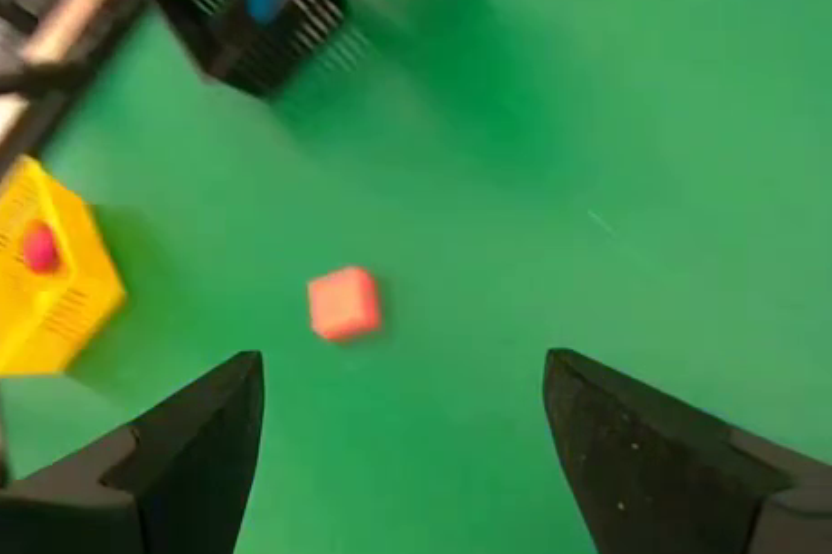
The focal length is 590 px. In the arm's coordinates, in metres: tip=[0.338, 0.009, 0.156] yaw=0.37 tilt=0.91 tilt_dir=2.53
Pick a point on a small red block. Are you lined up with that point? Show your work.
Small red block: at (344, 294)
Where the gripper would land if lowered straight down: (606, 435)
Offset right in the picture ≈ -0.113 m
Offset up in the picture ≈ 0.075 m
Picture right, in the arm's axes = (cos(yaw), sin(yaw)) = (cos(0.37), sin(0.37)) = (0.932, 0.362)
Picture up, in the arm's axes = (-sin(yaw), cos(yaw)) = (-0.362, 0.932)
Move = offset right × picture right + offset up × picture up = -0.113 × (0.932, 0.362) + 0.075 × (-0.362, 0.932) = (-0.132, 0.029) m
Target = tip + move = (0.338, 0.009) + (-0.132, 0.029) = (0.206, 0.038) m
Length of the move = √((-0.132)² + 0.029²) = 0.135 m
Lined up (within 0.02 m)? 0.135 ≥ 0.02, so no
